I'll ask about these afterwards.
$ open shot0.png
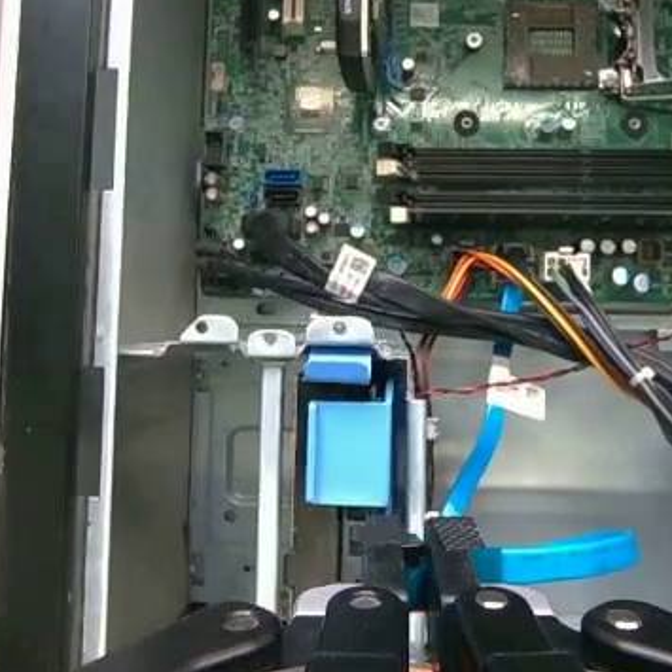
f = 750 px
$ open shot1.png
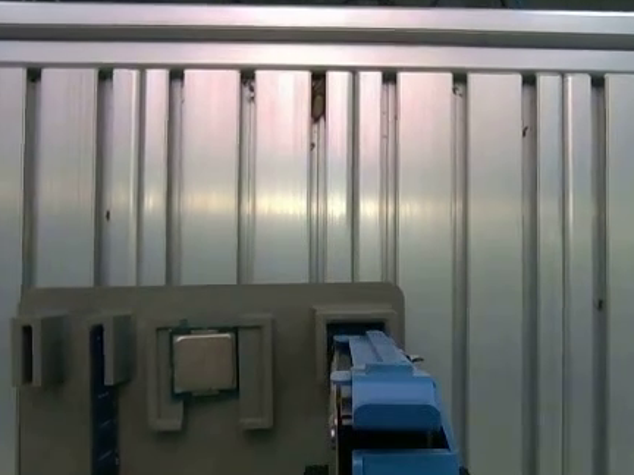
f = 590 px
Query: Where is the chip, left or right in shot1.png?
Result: left
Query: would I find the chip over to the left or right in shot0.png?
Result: right
